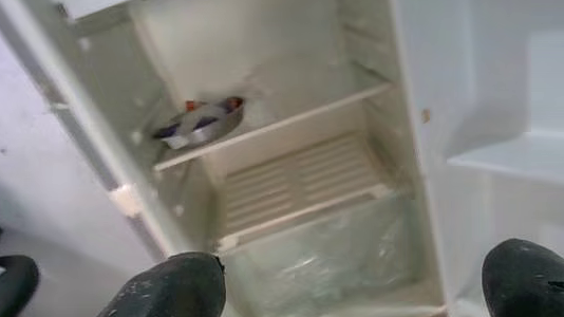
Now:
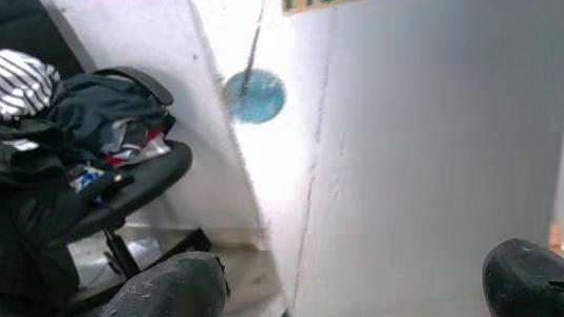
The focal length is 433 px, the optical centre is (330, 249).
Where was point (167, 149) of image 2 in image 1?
[0, 270]
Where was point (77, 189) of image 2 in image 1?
out of view
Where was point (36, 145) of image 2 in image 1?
out of view
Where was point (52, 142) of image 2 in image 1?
out of view
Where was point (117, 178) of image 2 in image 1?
out of view
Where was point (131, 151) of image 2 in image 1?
out of view
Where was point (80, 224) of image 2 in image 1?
out of view
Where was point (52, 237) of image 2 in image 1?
out of view
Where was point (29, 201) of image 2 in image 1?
out of view
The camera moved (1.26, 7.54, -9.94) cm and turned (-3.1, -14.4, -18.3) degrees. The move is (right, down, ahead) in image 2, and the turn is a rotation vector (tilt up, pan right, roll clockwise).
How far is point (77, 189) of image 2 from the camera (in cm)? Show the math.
In image 1: out of view, so can't triangulate
Depth ≈ 96.1 cm
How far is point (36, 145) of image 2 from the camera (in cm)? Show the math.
In image 1: out of view, so can't triangulate
Depth ≈ 93.2 cm
